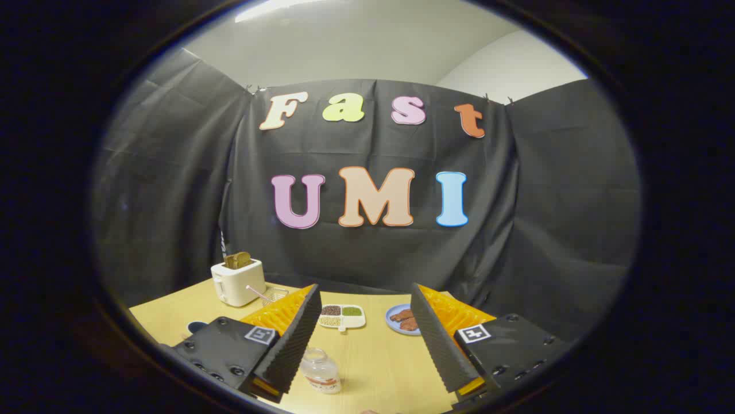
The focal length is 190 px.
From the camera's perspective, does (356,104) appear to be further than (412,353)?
Yes

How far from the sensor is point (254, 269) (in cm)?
59.4

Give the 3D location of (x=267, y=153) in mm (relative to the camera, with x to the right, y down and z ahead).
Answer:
(-630, -420, 965)

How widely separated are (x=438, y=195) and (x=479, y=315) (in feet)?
2.772

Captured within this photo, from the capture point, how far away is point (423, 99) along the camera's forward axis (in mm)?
917

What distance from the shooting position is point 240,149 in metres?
0.966

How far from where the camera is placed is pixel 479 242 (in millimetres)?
808

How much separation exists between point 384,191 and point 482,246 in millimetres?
579

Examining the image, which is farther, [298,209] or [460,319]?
[298,209]

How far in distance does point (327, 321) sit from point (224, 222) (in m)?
0.999

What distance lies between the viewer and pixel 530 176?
2.245 feet

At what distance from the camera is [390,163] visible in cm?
89.3

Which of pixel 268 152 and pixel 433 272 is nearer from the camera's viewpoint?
pixel 433 272

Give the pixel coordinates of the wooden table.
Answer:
(379, 356)

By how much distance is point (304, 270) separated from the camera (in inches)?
36.01

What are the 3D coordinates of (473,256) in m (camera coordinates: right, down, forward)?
(0.496, 0.234, 0.805)

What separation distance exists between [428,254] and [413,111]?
900mm

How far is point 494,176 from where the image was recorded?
0.805 m
